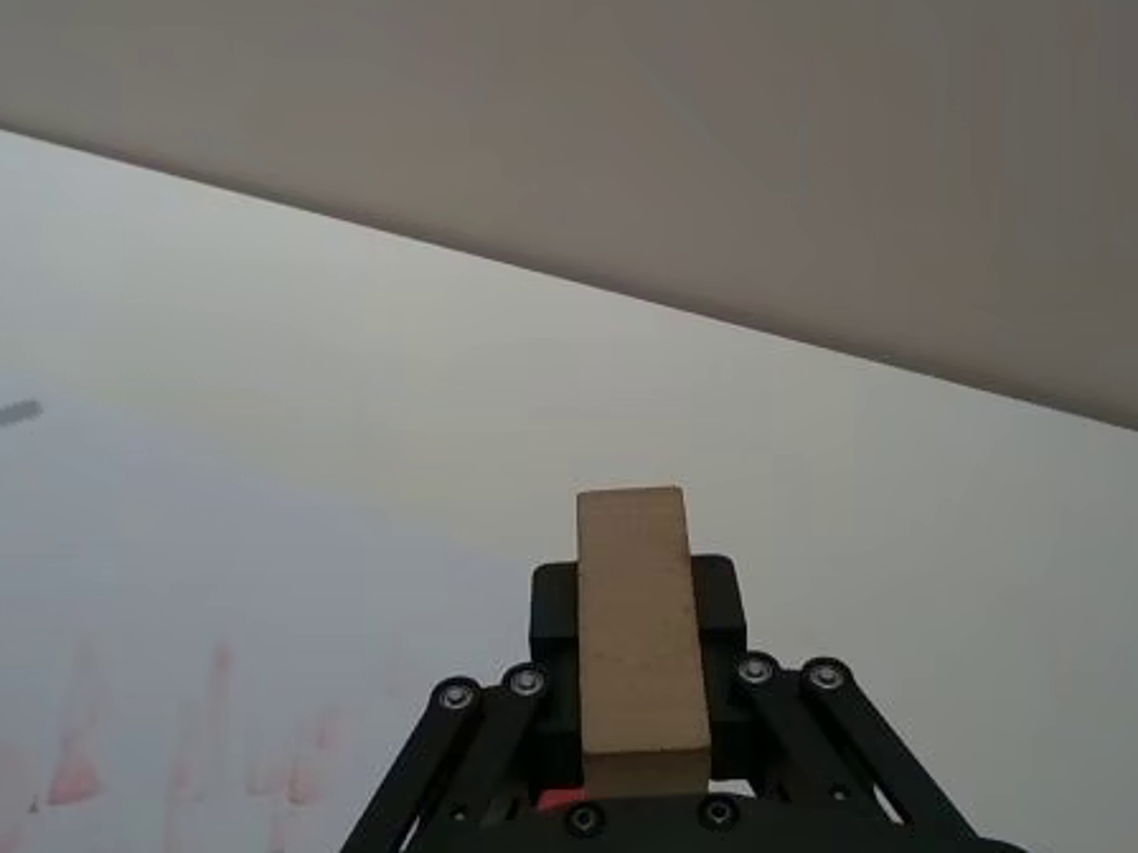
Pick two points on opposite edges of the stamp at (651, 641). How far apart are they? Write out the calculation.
Actual span: about 1.8 cm
Edge pixels: (579, 644), (700, 639)
Span in pixels = sqrt((700 - 579)^2 + (644 - 639)^2) = 121 px
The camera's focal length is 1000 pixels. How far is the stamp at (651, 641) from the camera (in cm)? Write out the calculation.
Distance from the camera = focal length * actual span / span in pixels = 1000 * 1.8 / 121 = 14.9 cm
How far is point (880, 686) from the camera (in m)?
0.297
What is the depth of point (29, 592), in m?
0.297
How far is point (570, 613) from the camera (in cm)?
15.4
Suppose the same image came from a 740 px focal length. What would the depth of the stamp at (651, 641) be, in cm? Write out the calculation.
Distance from the camera = focal length * actual span / span in pixels = 740 * 1.8 / 121 = 11.0 cm
